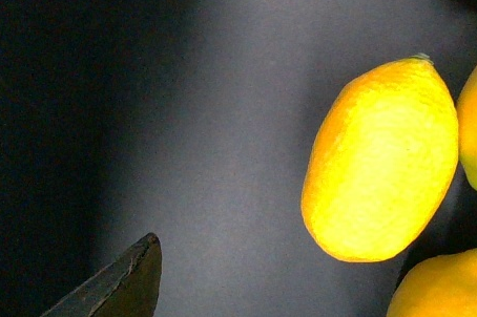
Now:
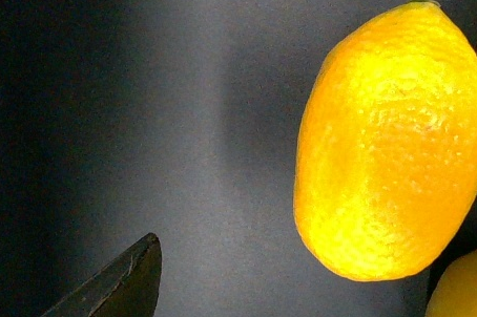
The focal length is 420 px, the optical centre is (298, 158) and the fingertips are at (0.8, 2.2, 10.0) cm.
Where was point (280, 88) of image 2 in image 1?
[304, 106]
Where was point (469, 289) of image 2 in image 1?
[426, 280]
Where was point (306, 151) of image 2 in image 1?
[317, 155]
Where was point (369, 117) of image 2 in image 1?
[367, 136]
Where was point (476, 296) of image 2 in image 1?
[430, 285]
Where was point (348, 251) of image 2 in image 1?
[338, 232]
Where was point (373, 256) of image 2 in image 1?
[356, 238]
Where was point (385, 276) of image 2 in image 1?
[362, 256]
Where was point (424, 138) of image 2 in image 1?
[405, 156]
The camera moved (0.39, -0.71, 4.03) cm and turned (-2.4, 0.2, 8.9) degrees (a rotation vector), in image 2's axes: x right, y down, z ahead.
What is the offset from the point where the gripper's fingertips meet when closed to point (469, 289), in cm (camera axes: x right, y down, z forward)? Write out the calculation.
Match in image 1: (426, 280)
Lens distortion: small
Corrected for the turn = (426, 280) rotated by (2.4, -0.2, -8.9) degrees = (439, 240)
Shift in y = 240 − 289 = -49 px
Pixels from centre = 240 − 158 = 82 px
Depth = (focal length × move down − pixels from centre × move ahead) / shift = (420 × (-0.71) − 82 × 4.03) / (-49) = (-298.2 − 330.46) / (-49) = -628.66 / (-49) = 12.8 cm
Right of the camera = (x − centre x) × depth / focal length = (469 − 298) × 12.8 / 420 = 5.2 cm
Down from the camera = (y − centre y) × depth / focal length = (289 − 158) × 12.8 / 420 = 4.0 cm
From the fingertips = (right, down, depth) − fingertips = (5.2, 4.0, 12.8) − (0.8, 2.2, 10.0) = (4.4, 1.8, 2.8) cm
Between the fingers? no
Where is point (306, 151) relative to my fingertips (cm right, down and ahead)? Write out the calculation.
Match in image 1: (317, 155)
Lens distortion: small, but there's too little parallax to triangulate reliably
Estimated depth ≈ 11.7 cm
Right of the camera = (x − centre x) × depth / focal length = (306 − 298) × 11.7 / 420 = 0.2 cm
Down from the camera = (y − centre y) × depth / focal length = (151 − 158) × 11.7 / 420 = -0.2 cm
From the fingertips = (right, down, depth) − fingertips = (0.2, -0.2, 11.7) − (0.8, 2.2, 10.0) = (-0.6, -2.4, 1.7) cm
Between the fingers? no
